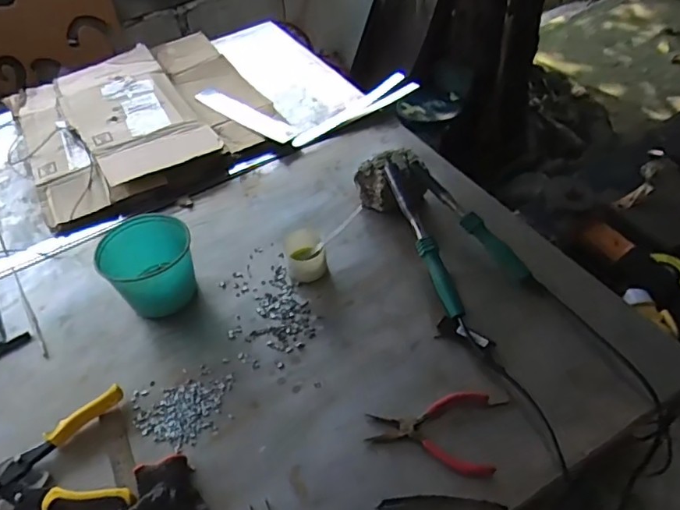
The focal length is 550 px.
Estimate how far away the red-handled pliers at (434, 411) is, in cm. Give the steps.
Edge pixels: (365, 440), (507, 401)
Real span across the view ~ 17.9 cm
Span in the image = sqrt((507 - 365)**2 + (440 - 401)**2) = 147 px
Depth = focal length * real span / span in the image = 550 * 17.9 / 147 = 67.0 cm
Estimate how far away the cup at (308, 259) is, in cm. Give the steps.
Edge pixels: (306, 228), (306, 283)
Real span across the view ~ 8.5 cm
Span in the image = 283 - 228 = 55 px
Depth = focal length * real span / span in the image = 550 * 8.5 / 55 = 85.0 cm
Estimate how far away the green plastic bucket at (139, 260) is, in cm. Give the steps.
Edge pixels: (148, 213), (148, 318)
Real span across the view ~ 15.4 cm
Span in the image = 318 - 213 = 105 px
Depth = focal length * real span / span in the image = 550 * 15.4 / 105 = 80.7 cm
